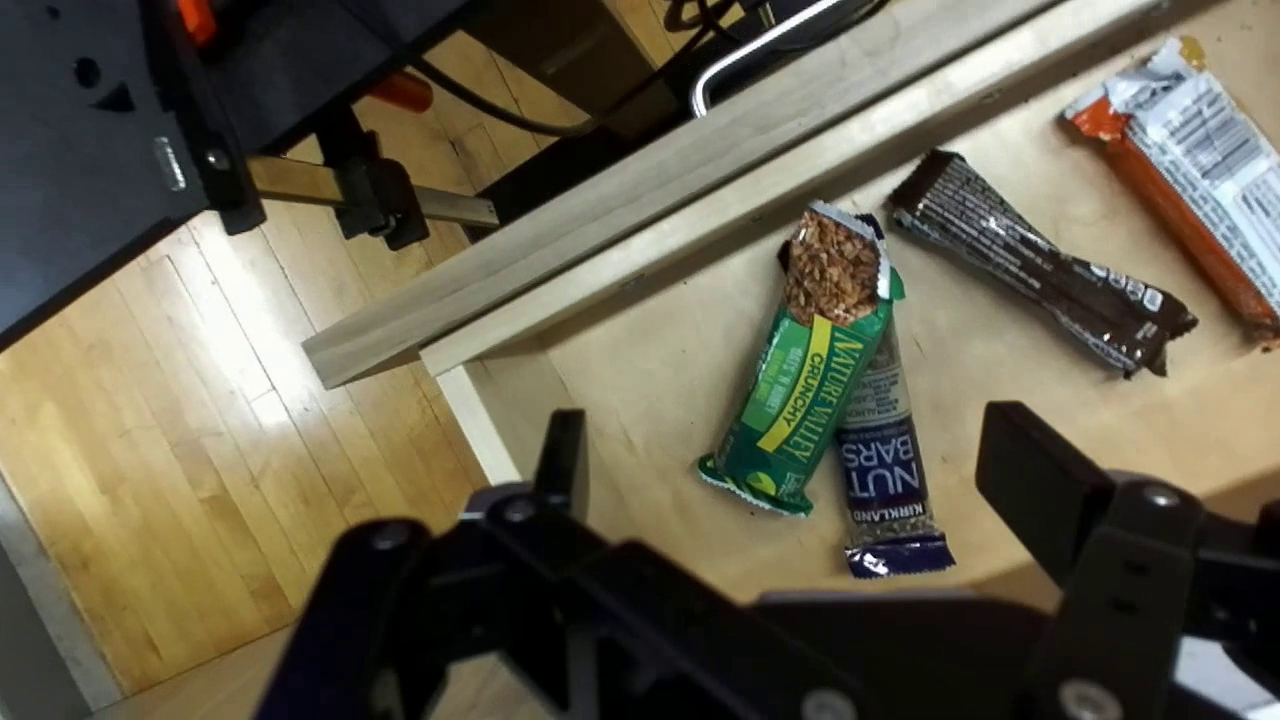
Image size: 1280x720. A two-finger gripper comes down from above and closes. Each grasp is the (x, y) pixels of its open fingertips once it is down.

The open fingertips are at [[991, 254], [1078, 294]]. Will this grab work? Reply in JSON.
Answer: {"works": false, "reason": "too_narrow"}

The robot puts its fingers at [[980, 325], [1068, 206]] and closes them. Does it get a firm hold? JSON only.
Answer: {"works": true}

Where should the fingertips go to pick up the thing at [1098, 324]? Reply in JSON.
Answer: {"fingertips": [[993, 312], [1063, 226]]}

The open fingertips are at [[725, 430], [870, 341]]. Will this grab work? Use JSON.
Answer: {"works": false, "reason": "too_narrow"}

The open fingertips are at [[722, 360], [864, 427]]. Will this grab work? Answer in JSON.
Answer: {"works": true}

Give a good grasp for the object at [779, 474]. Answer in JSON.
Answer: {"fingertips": [[739, 337], [874, 390]]}

